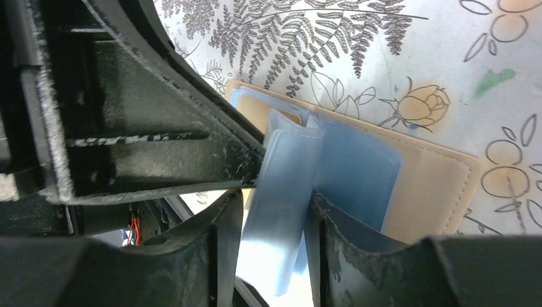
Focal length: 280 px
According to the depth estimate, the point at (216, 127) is 11 cm from the camera.
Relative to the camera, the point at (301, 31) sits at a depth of 15 cm.
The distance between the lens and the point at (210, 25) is 22 cm.
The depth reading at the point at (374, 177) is 12 cm.
